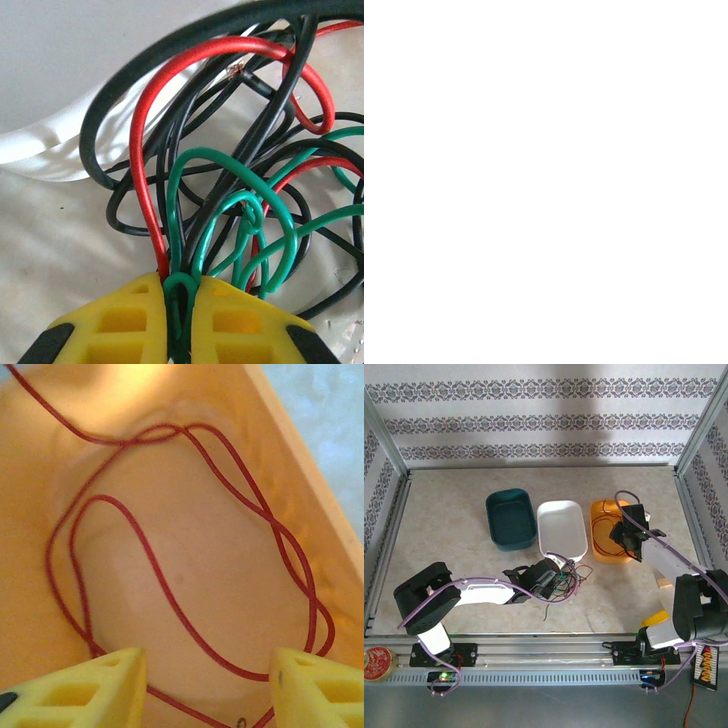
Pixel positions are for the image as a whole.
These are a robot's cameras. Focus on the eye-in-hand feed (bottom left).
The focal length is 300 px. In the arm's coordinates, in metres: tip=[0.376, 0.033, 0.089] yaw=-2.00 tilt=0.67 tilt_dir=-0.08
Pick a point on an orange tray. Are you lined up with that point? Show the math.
Orange tray: pixel (10, 516)
Spot straight below the gripper: (243, 634)
Gap right in the picture ≈ -0.132 m
Gap up in the picture ≈ 0.068 m
Picture right, in the arm's axes = (cos(yaw), sin(yaw)) = (cos(-2.00), sin(-2.00)) = (-0.416, -0.909)
Picture up, in the arm's axes = (-sin(yaw), cos(yaw)) = (0.909, -0.416)
Move = gap right × picture right + gap up × picture up = -0.132 × (-0.416, -0.909) + 0.068 × (0.909, -0.416) = (0.117, 0.092) m
New position = tip + move = (0.376, 0.033) + (0.117, 0.092) = (0.493, 0.125) m
Length of the move = √(0.117² + 0.092²) = 0.149 m
Lined up (within 0.02 m)? 0.149 ≥ 0.02, so no
